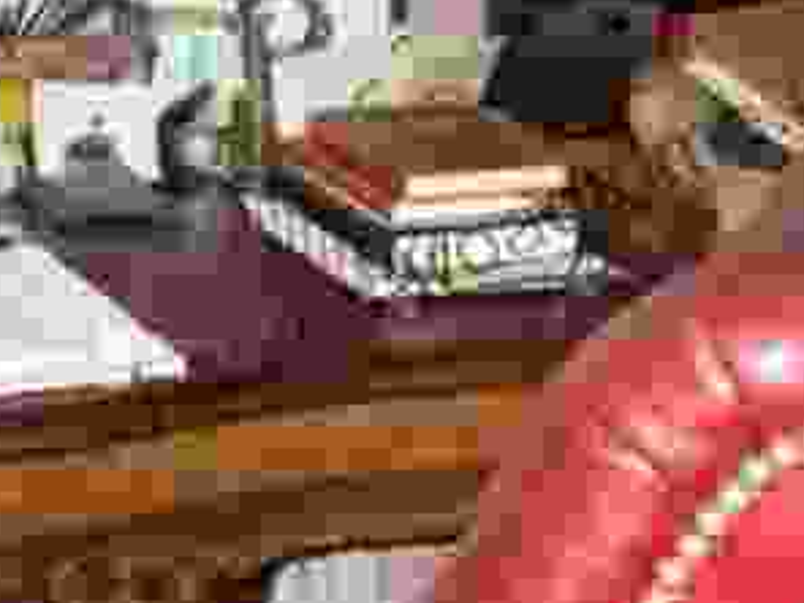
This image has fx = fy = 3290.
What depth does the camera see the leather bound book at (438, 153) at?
about 267.8 cm
